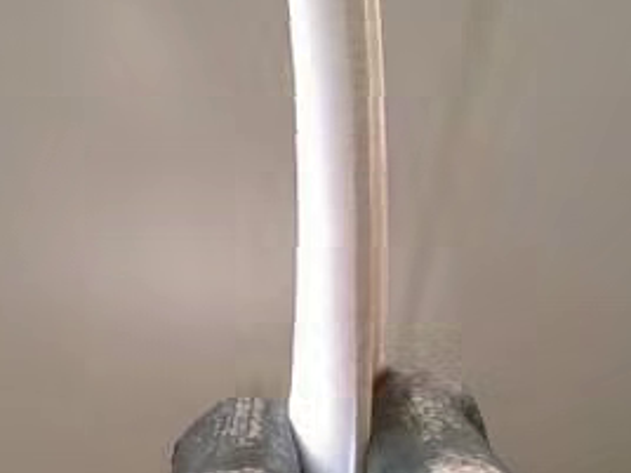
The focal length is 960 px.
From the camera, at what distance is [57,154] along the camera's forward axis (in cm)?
22.0

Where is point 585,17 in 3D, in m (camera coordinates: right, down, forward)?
(0.064, -0.052, 0.243)

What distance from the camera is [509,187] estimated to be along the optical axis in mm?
258

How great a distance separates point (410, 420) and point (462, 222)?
181mm

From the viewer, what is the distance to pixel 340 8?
3.17 inches

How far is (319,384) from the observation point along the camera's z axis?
0.084 metres

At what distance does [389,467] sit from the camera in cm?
7.6

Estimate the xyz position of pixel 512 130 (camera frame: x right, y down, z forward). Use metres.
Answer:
(0.049, -0.026, 0.251)

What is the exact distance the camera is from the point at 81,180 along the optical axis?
0.223 meters

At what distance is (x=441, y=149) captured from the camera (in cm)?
24.8

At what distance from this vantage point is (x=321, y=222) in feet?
0.268

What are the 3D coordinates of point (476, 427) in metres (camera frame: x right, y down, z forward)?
(0.014, 0.017, 0.085)

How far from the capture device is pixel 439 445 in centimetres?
7.7
